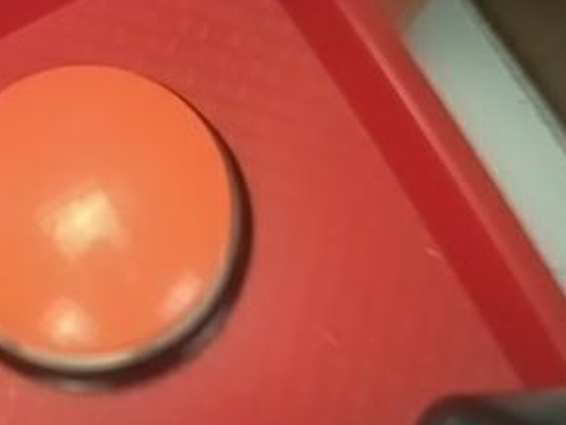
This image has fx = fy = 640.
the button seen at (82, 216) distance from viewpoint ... 5.7 inches
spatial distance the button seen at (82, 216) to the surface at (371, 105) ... 3.8 inches
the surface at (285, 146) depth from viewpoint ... 7.8 inches
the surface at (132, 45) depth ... 7.8 inches
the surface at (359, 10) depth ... 7.8 inches
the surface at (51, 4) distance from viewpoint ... 7.6 inches
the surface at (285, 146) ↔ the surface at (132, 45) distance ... 2.2 inches
